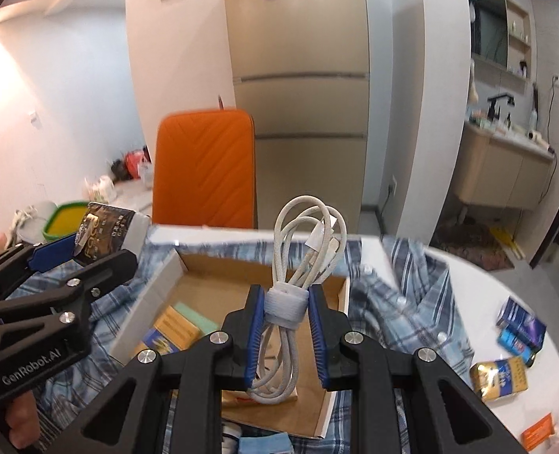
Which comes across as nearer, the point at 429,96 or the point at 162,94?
the point at 429,96

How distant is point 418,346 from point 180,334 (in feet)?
0.842

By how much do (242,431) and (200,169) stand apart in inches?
22.59

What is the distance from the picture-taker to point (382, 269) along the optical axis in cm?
33.3

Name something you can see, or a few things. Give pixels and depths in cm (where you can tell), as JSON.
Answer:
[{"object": "coiled white charging cable", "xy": [305, 246]}, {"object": "blue plaid shirt", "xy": [416, 302], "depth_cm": 26.8}, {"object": "white table", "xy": [483, 290], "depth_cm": 26.6}]

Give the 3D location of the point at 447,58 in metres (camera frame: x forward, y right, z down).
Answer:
(0.628, 0.681, -0.695)

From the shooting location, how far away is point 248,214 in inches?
22.10

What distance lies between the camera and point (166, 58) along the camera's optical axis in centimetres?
113.8

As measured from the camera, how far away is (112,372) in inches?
7.89

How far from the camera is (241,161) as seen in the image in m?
0.528

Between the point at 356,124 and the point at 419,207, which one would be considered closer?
the point at 356,124

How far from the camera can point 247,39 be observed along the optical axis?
682 millimetres

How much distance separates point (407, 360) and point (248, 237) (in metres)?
0.363

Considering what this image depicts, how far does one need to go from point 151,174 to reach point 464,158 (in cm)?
252.3

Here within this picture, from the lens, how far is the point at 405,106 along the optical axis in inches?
37.99

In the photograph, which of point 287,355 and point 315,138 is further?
point 315,138

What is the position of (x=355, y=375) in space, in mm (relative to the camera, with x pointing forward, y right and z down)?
(64, 24, 47)

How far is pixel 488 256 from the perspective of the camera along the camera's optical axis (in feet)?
3.888
